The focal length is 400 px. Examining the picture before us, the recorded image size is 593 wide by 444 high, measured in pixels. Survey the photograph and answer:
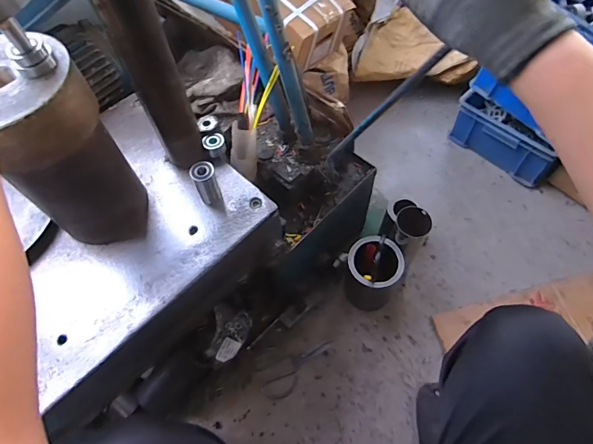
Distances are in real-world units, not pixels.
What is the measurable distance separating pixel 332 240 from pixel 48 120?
2.216 ft

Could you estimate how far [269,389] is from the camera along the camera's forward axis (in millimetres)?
916

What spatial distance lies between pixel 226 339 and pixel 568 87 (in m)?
0.753

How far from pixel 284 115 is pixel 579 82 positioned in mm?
511

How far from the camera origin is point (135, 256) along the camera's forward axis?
1.942ft

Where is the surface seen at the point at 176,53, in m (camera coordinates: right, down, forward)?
(-0.307, -0.431, 1.025)

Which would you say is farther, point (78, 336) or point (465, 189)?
point (465, 189)

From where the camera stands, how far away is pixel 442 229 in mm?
1093

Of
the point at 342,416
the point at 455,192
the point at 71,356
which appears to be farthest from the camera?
the point at 455,192

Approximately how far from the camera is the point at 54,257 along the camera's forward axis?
59.4cm

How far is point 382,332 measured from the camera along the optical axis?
967 mm

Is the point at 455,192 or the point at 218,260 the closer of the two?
the point at 218,260

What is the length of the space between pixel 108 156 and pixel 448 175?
0.977 m

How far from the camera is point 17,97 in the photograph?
0.403 m

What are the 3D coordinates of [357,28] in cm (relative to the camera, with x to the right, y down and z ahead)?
(20.1, -63.3, 131.1)

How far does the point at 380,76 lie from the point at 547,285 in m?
0.764

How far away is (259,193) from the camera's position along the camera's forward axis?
0.636m

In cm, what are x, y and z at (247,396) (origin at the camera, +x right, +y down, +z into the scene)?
(-11.0, 39.4, 90.7)

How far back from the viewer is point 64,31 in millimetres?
827

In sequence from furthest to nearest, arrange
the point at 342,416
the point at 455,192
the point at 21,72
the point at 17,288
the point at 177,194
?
1. the point at 455,192
2. the point at 342,416
3. the point at 177,194
4. the point at 21,72
5. the point at 17,288

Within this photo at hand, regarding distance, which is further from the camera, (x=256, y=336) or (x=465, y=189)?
(x=465, y=189)

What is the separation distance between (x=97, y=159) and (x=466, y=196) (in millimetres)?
998

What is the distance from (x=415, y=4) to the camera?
1.107ft
